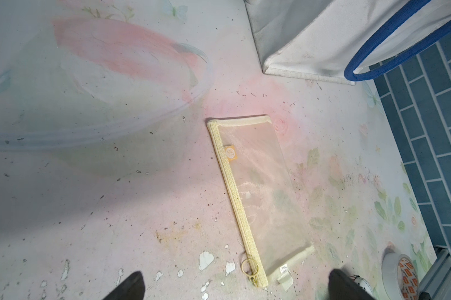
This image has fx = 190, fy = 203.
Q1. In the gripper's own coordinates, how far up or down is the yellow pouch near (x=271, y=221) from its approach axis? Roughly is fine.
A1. down: 11 centimeters

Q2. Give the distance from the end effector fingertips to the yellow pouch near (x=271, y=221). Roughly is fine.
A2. 20 centimeters

